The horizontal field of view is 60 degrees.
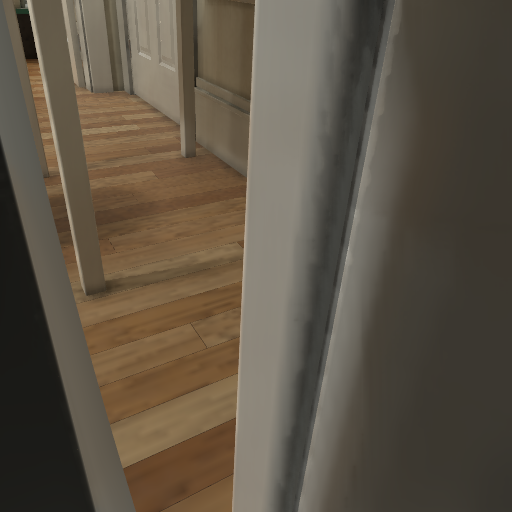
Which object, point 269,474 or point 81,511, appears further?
point 269,474

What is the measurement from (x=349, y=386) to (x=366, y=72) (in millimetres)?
95

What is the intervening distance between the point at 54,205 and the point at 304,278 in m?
1.330

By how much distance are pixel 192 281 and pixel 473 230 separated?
964 mm

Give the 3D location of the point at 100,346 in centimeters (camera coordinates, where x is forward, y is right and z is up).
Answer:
(84.0, -29.4, -17.1)

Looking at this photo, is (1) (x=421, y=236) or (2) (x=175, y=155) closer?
(1) (x=421, y=236)

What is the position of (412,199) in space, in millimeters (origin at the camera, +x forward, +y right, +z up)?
(103, 36, 13)

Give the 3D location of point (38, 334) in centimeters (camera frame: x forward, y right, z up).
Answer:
(8.2, -4.0, -1.5)

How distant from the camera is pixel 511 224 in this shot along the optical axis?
0.276 ft

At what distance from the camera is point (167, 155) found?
1736 mm

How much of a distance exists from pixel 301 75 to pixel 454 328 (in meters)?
0.080

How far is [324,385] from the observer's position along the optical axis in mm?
157

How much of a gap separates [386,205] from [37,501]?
4.30 inches

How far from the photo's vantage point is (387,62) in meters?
0.101

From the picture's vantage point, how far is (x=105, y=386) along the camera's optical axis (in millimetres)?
760

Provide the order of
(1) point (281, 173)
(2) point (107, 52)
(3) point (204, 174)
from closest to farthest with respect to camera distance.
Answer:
(1) point (281, 173) < (3) point (204, 174) < (2) point (107, 52)

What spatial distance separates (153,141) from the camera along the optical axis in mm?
1870

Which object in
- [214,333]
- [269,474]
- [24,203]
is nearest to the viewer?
[24,203]

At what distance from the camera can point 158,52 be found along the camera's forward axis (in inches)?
81.94

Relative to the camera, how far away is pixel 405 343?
116 millimetres

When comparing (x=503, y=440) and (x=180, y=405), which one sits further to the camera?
(x=180, y=405)

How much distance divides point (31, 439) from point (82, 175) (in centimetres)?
81.3

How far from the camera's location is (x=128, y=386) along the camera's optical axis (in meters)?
0.763
